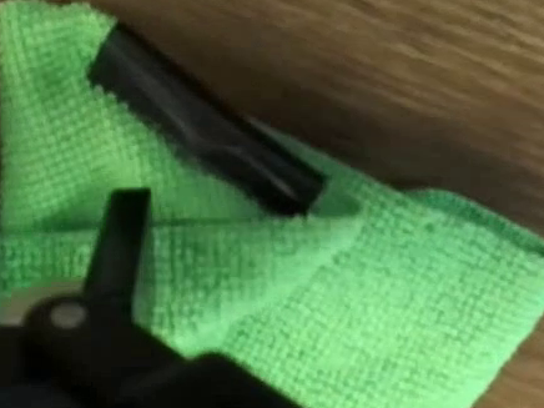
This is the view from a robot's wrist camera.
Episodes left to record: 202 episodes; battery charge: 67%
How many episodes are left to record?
202 episodes
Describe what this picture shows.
A dark, glossy, elongated object rests on a folded green cloth on a wooden surface, with part of a black gripper in the lower left.
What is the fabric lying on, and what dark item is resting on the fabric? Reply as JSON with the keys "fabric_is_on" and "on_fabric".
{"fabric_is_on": "wooden surface", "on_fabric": "black elongated object"}
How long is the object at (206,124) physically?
2.0 inches
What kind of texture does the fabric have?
It has a bumpy, grid-like woven texture.
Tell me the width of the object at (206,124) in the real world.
0.5 inches
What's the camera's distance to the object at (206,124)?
6.8 inches
